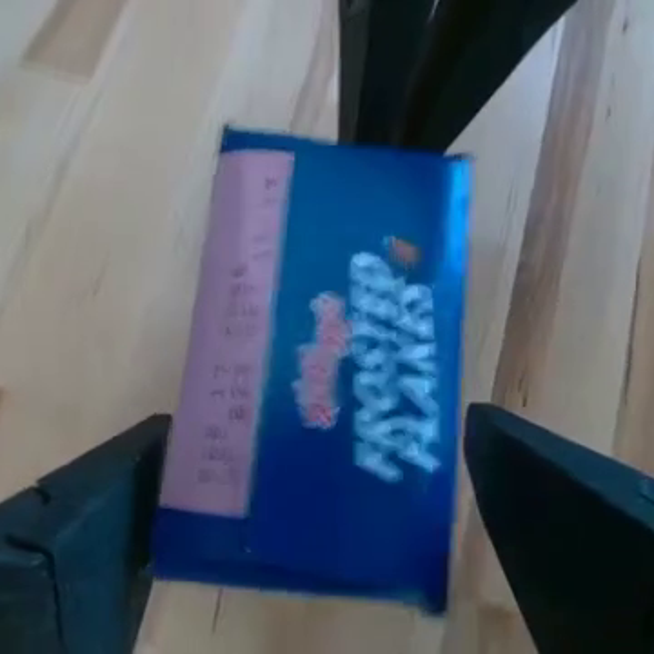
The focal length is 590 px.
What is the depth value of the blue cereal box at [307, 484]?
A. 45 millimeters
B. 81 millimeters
B. 81 millimeters
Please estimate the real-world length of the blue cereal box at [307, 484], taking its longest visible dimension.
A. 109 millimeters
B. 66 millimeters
B. 66 millimeters
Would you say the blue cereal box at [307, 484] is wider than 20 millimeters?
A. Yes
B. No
A. Yes
